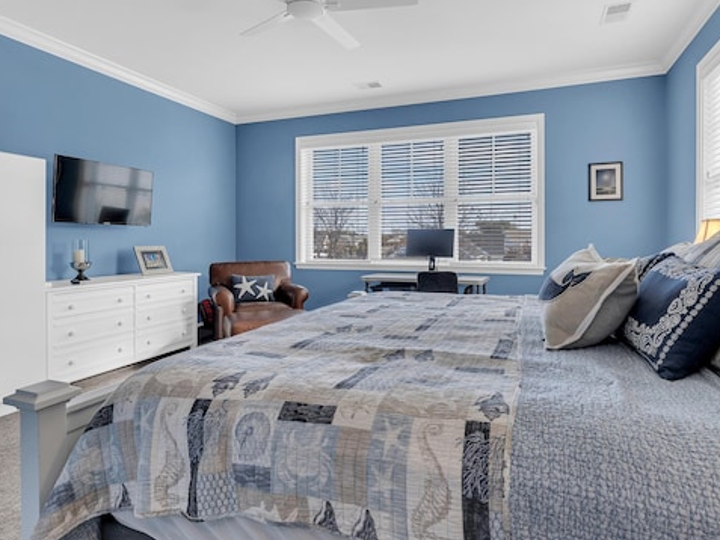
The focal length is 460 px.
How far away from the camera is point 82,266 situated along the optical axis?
12.3ft

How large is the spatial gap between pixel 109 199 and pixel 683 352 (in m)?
4.28

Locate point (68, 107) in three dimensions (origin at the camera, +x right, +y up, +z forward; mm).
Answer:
(-2421, 1353, 3839)

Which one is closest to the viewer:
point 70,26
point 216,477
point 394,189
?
point 216,477

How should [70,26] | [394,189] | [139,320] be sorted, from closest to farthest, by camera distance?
[70,26], [139,320], [394,189]

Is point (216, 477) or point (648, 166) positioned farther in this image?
point (648, 166)

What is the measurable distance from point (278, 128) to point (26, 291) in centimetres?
337

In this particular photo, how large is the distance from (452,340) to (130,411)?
1041 mm

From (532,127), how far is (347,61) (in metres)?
1.96

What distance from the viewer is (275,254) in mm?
5790

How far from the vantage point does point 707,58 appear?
308 centimetres

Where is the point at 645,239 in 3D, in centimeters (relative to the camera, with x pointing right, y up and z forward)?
(268, 29, 430)

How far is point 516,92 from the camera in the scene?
4596mm

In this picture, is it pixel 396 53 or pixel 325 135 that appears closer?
pixel 396 53

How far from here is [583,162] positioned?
4426 mm

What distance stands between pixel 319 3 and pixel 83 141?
2603 millimetres

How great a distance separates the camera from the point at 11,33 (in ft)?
11.0

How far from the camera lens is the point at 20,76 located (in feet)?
11.4

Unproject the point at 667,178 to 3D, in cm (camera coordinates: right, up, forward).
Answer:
(280, 83, 413)

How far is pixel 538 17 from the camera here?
10.5ft

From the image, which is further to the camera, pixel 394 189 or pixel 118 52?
pixel 394 189

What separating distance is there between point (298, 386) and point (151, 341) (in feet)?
11.8

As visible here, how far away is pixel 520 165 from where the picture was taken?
4733 mm
